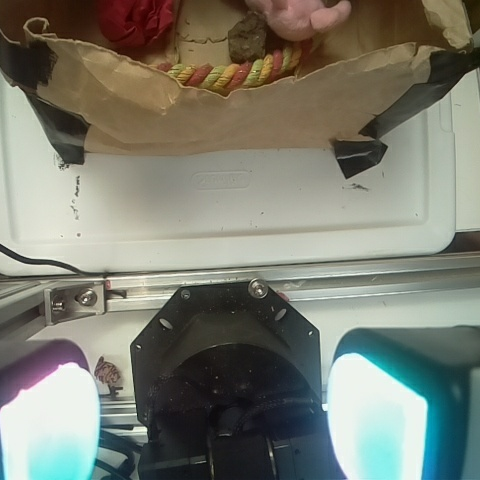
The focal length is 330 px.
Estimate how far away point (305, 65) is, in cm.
27.1
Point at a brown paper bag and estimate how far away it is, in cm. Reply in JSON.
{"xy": [101, 100], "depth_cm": 15.5}
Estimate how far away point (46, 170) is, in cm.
29.7
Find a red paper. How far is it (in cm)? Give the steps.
Pixel: (130, 22)
Endpoints: (99, 23), (171, 23)
Span in the image = 171 − 99 = 72 px
Actual span ≈ 5.4 cm
Depth = focal length × actual span / span in the image = 330 × 5.4 / 72 = 24.8 cm
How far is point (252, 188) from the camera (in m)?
0.293
